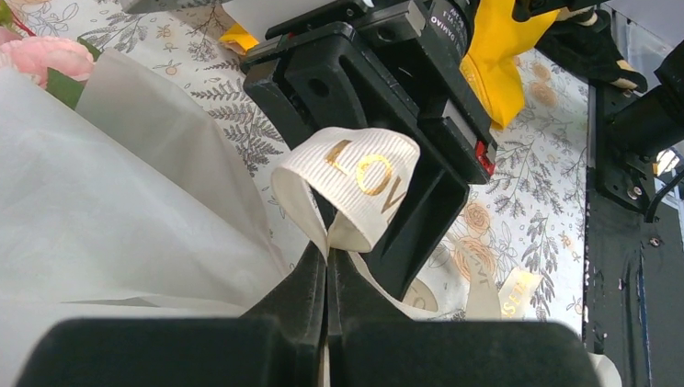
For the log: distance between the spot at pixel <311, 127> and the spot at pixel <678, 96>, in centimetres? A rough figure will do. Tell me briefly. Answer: Somewhere around 43cm.
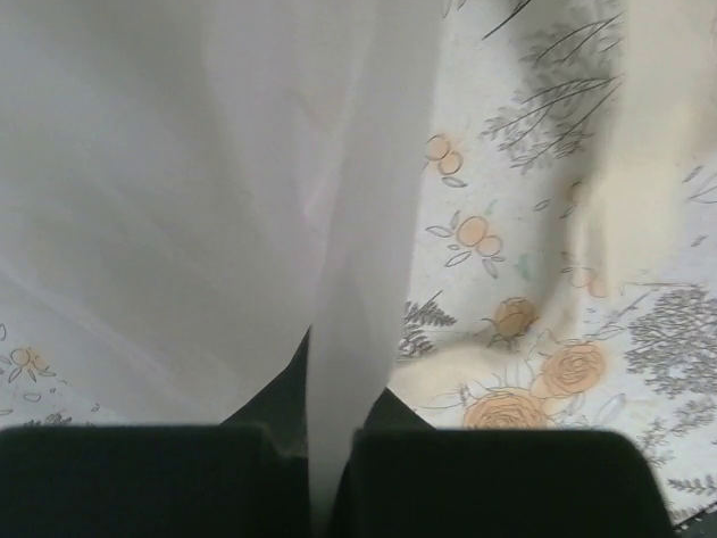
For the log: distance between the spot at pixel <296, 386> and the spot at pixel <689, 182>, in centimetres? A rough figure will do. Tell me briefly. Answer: Somewhere around 18cm.
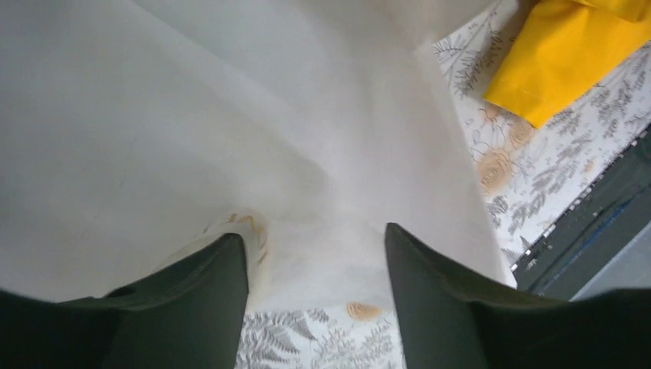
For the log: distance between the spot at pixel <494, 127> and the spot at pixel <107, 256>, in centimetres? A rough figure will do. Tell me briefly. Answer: Somewhere around 28cm.
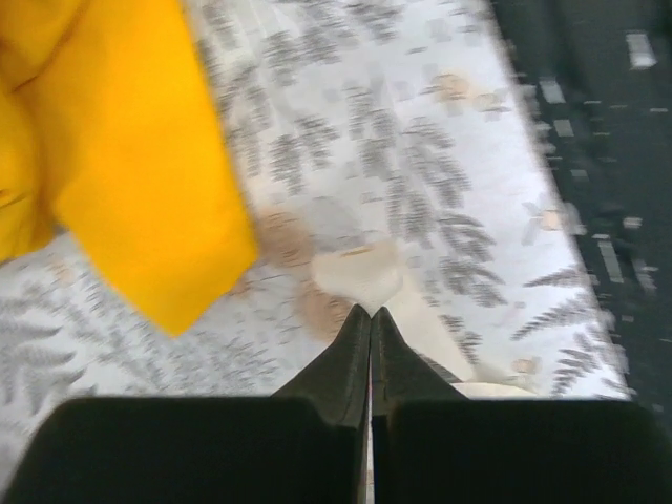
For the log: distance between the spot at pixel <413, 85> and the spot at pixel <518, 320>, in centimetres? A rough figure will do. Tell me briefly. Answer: Somewhere around 11cm.
